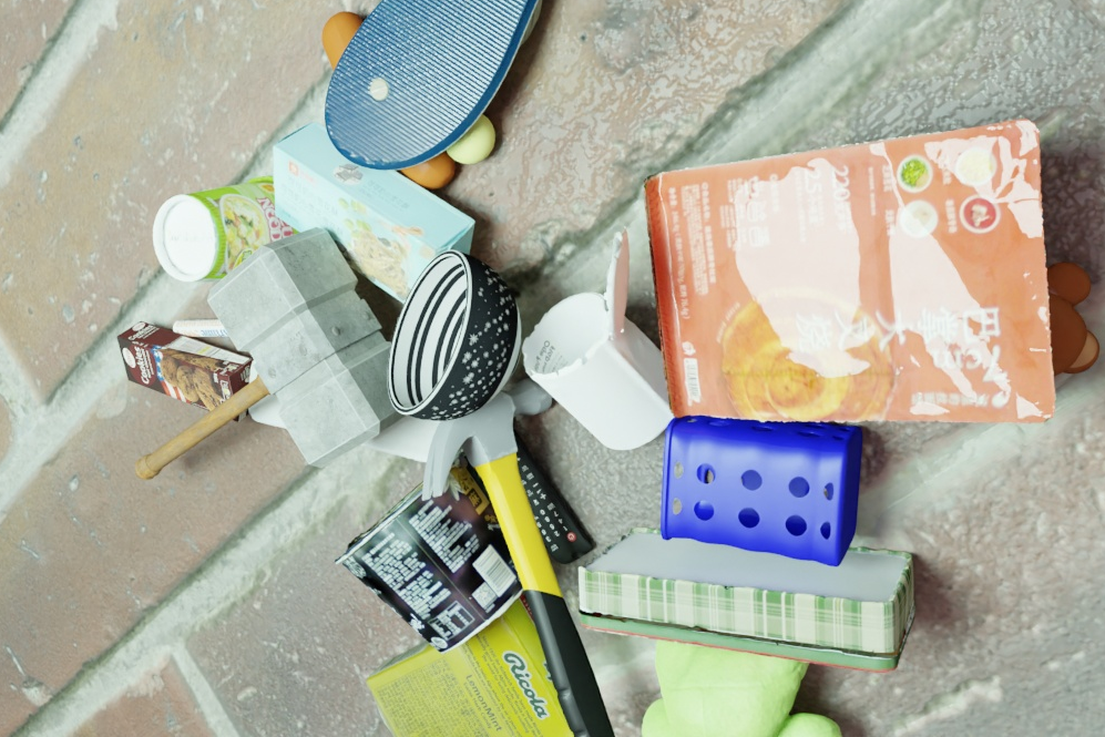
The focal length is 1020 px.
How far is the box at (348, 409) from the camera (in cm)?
87.2
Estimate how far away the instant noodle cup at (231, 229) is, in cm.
86.1
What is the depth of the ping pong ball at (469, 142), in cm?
77.1
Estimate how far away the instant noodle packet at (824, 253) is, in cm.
60.4
